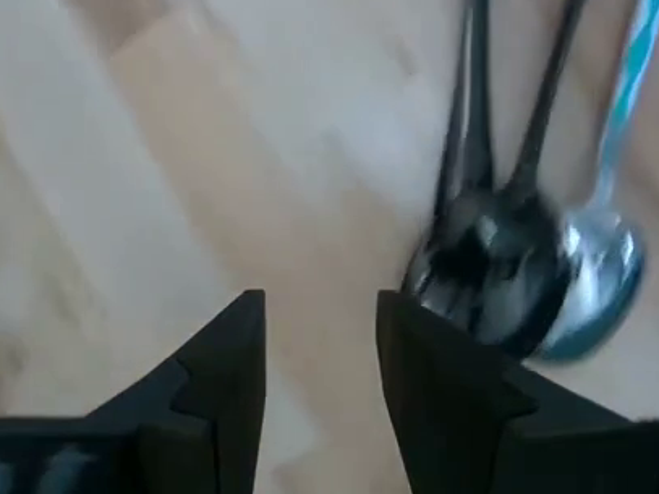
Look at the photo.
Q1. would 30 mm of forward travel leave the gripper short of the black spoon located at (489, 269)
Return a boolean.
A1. true

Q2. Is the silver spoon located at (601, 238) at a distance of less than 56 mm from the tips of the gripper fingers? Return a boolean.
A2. false

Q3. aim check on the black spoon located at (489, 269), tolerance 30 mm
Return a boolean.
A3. false

